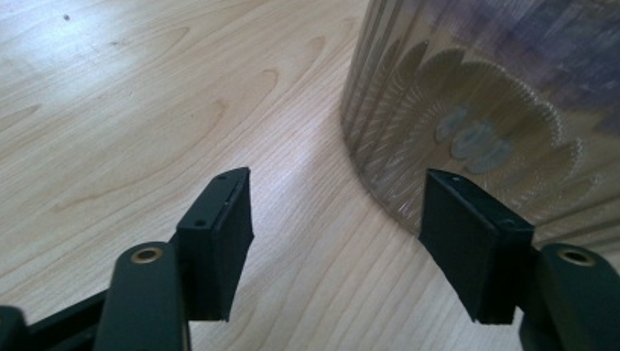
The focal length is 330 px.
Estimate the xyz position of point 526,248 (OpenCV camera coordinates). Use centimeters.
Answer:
(4.6, 1.5, 6.9)

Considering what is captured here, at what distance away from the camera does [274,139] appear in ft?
0.62

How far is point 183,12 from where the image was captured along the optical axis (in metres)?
0.22

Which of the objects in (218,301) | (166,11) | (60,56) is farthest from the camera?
(166,11)

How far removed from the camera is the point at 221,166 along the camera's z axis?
0.17 metres

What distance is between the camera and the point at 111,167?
0.534 ft

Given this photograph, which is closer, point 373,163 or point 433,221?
point 433,221

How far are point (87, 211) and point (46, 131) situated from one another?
2.07 inches

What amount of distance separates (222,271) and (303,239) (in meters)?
0.09

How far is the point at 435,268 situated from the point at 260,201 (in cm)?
9.6

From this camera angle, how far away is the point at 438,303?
16.0 cm

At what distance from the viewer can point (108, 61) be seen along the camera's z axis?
192mm

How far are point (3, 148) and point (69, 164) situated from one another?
0.103 feet

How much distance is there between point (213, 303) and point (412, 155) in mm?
110

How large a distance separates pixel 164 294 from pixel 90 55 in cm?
19.4

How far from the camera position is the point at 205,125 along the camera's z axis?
184 millimetres

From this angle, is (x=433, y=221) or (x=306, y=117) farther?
(x=306, y=117)

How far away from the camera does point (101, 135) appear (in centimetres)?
16.9

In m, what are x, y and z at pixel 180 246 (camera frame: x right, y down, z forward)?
(-0.028, 0.015, 0.071)

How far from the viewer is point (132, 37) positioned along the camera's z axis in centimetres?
20.5

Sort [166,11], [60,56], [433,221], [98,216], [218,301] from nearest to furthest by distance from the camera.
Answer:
[218,301], [433,221], [98,216], [60,56], [166,11]

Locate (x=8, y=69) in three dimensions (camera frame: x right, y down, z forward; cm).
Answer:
(-16.5, -5.8, 17.9)

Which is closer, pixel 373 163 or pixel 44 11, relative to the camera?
pixel 373 163
